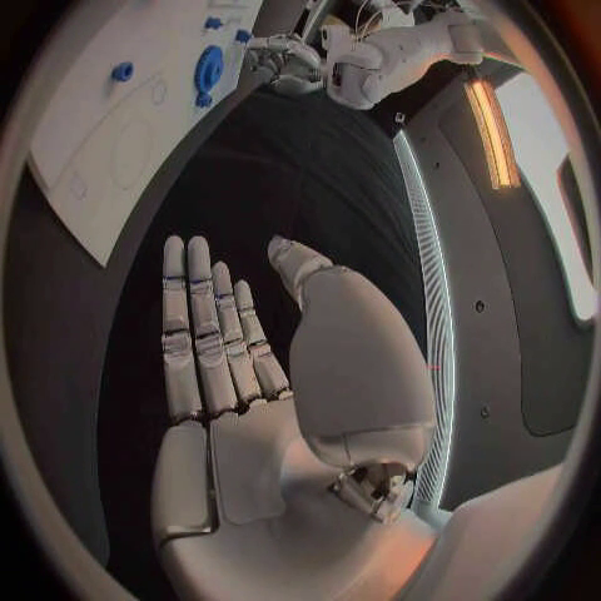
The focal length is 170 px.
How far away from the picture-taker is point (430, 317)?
3.404ft

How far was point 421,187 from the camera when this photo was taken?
1486 millimetres

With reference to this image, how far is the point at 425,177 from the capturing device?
1.460 m

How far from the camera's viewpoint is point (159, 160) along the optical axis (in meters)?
0.157

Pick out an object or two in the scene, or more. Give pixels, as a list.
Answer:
- board [100,139]
